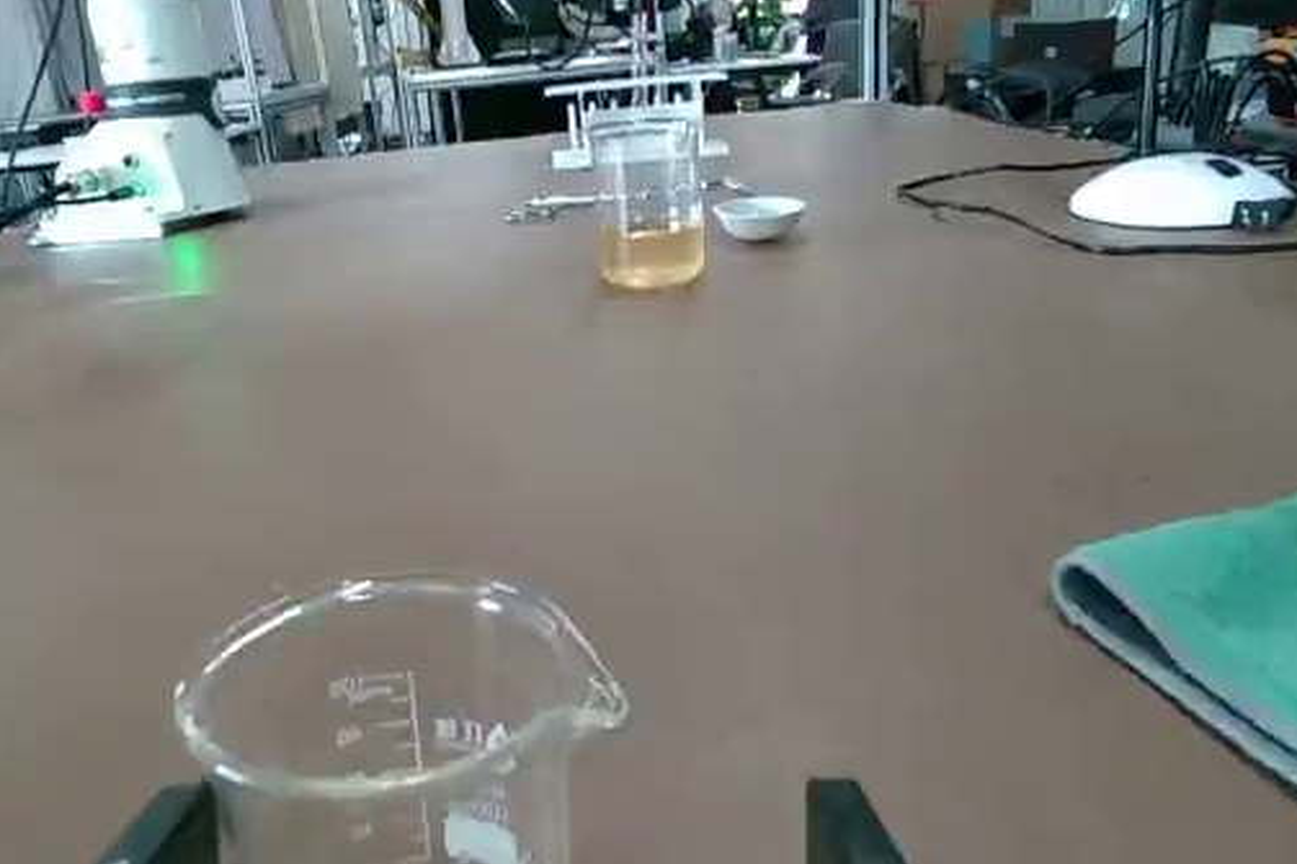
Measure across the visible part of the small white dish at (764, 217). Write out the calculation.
Actual size ≈ 5.8 cm
Opposite edges: (720, 219), (800, 219)
Apparent size = 800 − 720 = 80 px
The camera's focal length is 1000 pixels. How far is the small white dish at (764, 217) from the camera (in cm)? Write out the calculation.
Distance = focal length × actual size / apparent size = 1000 × 5.8 / 80 = 72.5 cm
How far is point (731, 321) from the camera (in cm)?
56.6
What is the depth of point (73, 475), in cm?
43.3
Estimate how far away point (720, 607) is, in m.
0.29
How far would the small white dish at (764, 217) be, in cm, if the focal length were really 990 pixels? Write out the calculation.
Distance = focal length × actual size / apparent size = 990 × 5.8 / 80 = 71.8 cm
